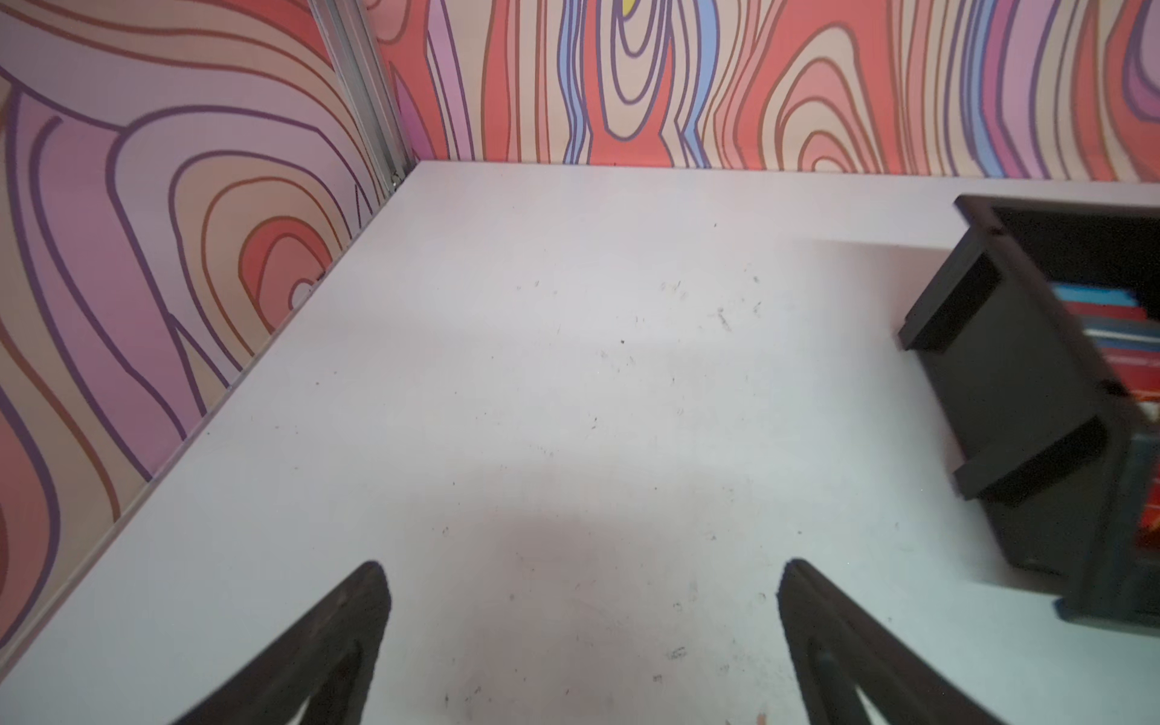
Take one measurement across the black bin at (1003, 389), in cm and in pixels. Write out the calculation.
Physical size ≈ 17.1 cm
Opposite edges: (1028, 199), (1028, 570)
Apparent size = 570 - 199 = 371 px
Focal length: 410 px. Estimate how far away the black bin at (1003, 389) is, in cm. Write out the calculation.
Depth = focal length · physical size / apparent size = 410 · 17.1 / 371 = 18.9 cm
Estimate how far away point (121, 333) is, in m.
0.24
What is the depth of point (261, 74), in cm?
31.7
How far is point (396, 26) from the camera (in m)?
0.40
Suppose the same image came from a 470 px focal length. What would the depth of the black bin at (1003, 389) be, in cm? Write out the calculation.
Depth = focal length · physical size / apparent size = 470 · 17.1 / 371 = 21.7 cm
